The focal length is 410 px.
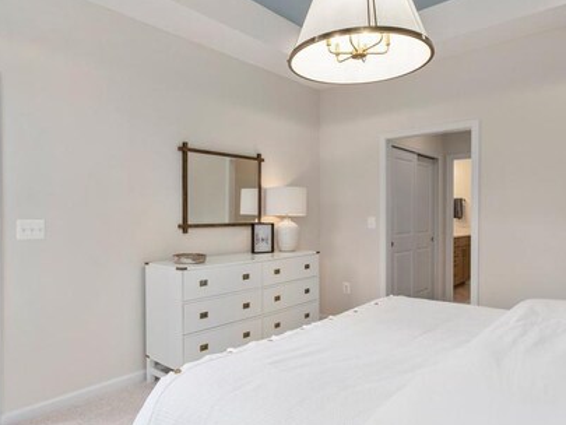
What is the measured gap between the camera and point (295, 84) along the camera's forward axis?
14.4ft

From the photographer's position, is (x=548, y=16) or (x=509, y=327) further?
(x=548, y=16)

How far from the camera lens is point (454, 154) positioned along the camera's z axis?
19.0ft

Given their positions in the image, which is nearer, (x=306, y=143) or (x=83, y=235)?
(x=83, y=235)

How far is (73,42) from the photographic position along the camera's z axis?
2.62m

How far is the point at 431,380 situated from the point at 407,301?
4.40ft

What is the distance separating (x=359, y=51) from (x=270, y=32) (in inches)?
78.9

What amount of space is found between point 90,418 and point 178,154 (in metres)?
1.94

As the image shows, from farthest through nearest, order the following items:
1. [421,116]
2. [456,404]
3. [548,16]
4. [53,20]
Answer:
[421,116] > [548,16] > [53,20] > [456,404]

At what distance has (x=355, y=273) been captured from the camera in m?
4.40

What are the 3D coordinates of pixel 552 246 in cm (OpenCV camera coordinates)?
(212, 28, 331)

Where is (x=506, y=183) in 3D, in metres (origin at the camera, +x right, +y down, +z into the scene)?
(1.87, -0.23, 3.52)

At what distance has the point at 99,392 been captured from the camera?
8.86 feet

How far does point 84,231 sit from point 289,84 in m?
2.61

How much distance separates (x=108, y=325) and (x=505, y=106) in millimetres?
3582

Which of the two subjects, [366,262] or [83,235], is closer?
[83,235]

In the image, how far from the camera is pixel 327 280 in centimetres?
461

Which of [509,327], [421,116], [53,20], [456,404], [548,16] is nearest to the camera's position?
[456,404]

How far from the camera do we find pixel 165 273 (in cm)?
277

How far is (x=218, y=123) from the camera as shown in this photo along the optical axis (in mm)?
3567

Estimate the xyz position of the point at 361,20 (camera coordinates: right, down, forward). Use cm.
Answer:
(27, -67, 147)

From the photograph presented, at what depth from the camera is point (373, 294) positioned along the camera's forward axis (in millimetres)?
4270

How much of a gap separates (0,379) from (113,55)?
7.21 feet
